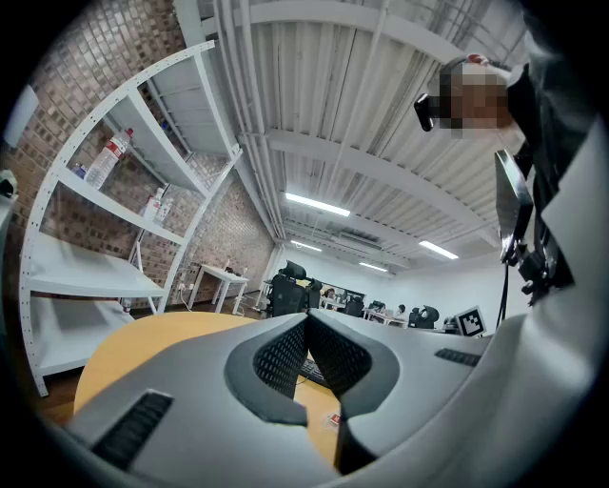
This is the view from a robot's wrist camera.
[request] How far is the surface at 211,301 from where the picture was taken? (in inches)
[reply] About 91.9 inches
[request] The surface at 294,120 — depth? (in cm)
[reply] About 153.5 centimeters
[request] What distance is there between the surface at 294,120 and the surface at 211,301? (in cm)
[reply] About 326.5 centimeters
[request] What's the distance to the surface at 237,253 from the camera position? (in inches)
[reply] About 116.2 inches
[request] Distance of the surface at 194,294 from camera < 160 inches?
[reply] Yep
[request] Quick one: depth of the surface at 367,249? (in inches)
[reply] About 159.6 inches
